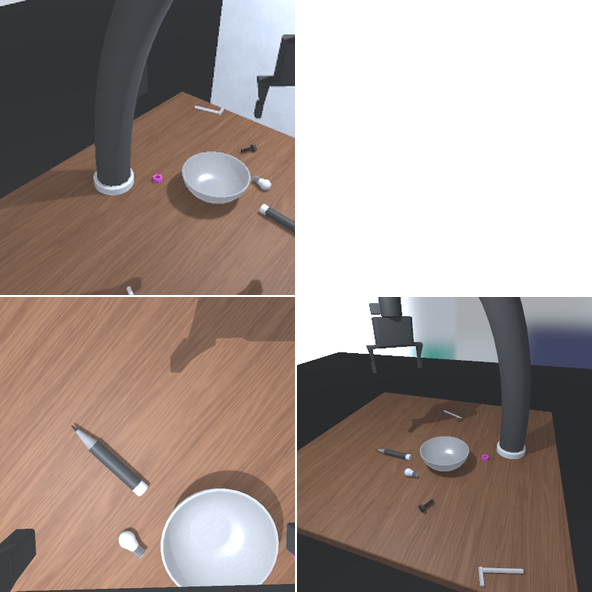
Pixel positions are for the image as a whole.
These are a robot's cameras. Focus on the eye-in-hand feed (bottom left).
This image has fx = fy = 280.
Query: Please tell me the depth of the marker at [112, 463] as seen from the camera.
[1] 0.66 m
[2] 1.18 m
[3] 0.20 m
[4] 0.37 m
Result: [4]
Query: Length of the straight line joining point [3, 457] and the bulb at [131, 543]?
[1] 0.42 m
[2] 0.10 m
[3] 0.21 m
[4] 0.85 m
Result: [3]
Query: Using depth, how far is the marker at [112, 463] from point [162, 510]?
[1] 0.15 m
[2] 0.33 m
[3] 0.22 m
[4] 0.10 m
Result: [4]
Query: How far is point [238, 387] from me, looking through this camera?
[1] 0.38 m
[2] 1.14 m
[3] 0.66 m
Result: [1]
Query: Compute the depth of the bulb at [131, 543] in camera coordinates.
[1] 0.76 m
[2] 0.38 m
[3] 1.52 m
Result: [2]
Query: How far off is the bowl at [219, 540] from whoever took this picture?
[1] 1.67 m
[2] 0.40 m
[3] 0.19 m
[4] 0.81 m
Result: [2]
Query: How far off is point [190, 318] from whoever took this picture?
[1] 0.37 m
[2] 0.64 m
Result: [1]
